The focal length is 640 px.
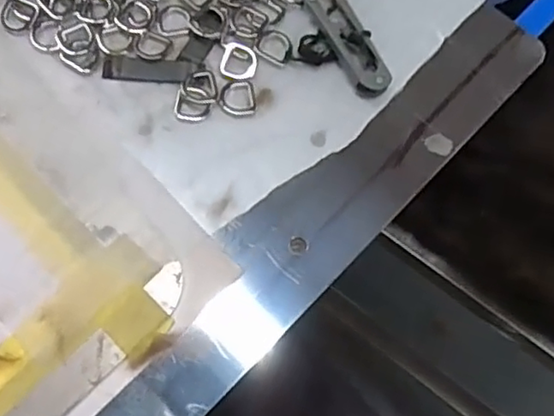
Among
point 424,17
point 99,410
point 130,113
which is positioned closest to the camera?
point 99,410

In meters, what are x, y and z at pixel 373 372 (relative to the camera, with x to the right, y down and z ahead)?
(0.155, 0.268, 1.076)

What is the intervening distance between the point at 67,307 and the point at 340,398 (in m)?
0.260

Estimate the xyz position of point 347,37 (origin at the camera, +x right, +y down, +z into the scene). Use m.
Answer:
(0.035, -0.086, 0.324)

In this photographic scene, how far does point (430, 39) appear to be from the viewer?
0.334 m

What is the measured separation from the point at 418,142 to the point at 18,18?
0.689 feet

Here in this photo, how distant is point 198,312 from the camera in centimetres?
27.7

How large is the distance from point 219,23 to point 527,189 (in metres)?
0.259

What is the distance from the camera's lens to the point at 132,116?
30.4cm

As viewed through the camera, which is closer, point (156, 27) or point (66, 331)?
point (66, 331)

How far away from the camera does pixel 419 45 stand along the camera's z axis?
0.331 metres

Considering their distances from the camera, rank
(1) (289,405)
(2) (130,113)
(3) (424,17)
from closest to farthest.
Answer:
(2) (130,113) → (3) (424,17) → (1) (289,405)

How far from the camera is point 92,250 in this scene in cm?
27.6

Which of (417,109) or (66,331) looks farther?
(417,109)

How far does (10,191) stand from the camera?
0.925ft

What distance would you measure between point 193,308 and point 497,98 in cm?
18.3

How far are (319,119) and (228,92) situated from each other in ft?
0.153

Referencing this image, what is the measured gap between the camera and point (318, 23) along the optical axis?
328 mm

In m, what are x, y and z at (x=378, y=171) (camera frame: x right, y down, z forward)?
(0.047, -0.017, 0.309)

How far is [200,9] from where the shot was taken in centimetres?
32.5

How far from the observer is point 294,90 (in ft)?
1.043

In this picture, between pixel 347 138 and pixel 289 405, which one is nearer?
pixel 347 138

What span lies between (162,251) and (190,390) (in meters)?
0.060
